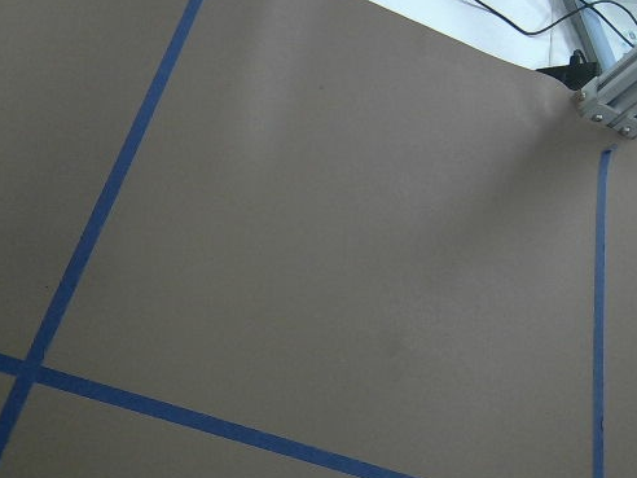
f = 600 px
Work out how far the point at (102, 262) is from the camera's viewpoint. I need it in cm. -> 38.8 cm
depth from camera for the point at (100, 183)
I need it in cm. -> 40.9 cm
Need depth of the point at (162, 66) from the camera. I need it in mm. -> 461 mm
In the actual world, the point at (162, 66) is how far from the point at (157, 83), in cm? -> 1.7 cm
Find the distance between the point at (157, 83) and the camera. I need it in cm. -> 45.4 cm
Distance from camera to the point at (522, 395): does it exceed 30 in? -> no
